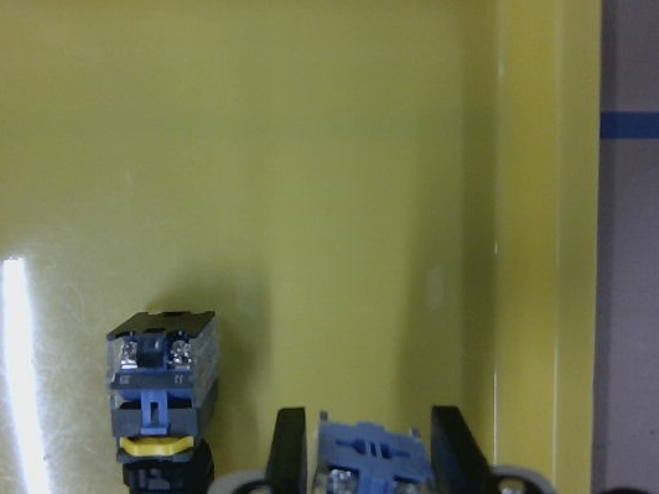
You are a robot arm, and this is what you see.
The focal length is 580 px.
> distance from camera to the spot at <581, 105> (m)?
0.186 m
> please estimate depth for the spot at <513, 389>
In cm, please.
21.5 cm
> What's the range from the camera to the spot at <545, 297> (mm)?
198 mm
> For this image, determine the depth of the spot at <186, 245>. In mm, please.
210 mm
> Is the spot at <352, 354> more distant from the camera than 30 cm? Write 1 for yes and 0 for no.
0
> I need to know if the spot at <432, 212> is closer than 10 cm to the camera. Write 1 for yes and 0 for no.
0
